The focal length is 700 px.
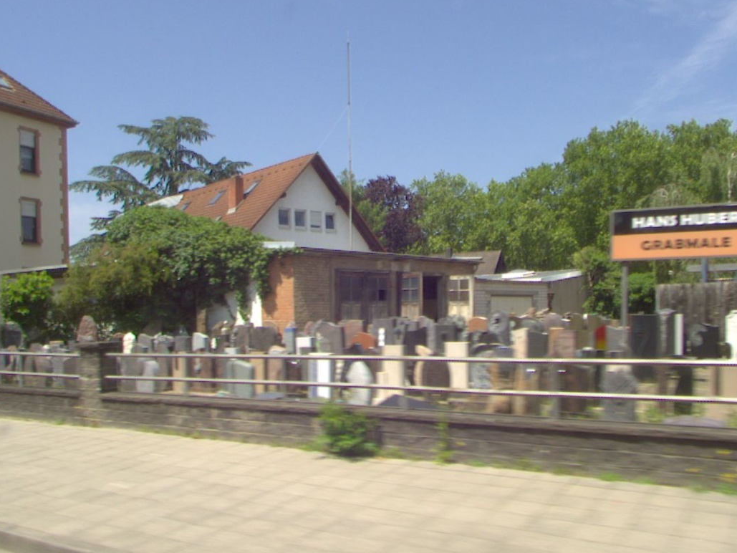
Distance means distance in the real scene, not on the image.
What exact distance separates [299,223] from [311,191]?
2.19 meters

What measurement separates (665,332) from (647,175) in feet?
239

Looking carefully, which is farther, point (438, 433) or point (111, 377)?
point (111, 377)

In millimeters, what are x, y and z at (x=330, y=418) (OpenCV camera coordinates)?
(-379, 1353, 6885)

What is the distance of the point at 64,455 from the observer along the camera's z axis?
720 cm

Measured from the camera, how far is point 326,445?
7.02m

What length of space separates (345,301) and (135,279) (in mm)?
6786

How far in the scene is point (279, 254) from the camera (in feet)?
72.8

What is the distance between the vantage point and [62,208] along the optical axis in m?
36.4

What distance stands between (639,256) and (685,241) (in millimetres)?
788

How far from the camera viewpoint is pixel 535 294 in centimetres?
3093

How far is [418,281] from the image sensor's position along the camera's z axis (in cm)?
2425

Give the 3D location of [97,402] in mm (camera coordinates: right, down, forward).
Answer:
(-3512, 1565, 8928)

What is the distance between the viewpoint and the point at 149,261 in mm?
21840

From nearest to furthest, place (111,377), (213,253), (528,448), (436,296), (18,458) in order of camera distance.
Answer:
(528,448), (18,458), (111,377), (213,253), (436,296)

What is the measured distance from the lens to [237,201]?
154 feet

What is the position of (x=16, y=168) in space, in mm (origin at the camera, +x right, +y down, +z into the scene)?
(-17090, -4997, 34152)

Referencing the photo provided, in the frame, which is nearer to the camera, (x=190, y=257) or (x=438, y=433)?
(x=438, y=433)

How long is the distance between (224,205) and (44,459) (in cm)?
4349

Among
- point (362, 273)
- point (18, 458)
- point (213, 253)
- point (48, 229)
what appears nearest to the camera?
point (18, 458)

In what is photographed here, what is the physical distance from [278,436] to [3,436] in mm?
3634

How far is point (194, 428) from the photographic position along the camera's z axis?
8.04 m

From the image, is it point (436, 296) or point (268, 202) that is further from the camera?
point (268, 202)
